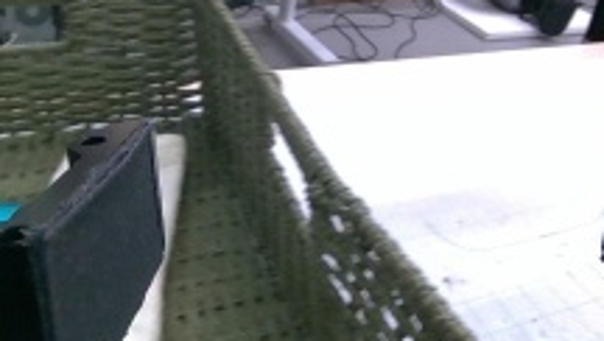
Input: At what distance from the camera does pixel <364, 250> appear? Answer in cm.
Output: About 21.4 cm.
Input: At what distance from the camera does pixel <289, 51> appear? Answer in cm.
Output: About 212.0 cm.
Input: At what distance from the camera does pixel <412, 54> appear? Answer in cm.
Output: About 223.1 cm.
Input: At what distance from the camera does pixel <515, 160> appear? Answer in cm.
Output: About 47.8 cm.
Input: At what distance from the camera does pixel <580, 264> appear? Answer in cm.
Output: About 38.5 cm.
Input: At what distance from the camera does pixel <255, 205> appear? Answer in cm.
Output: About 35.5 cm.
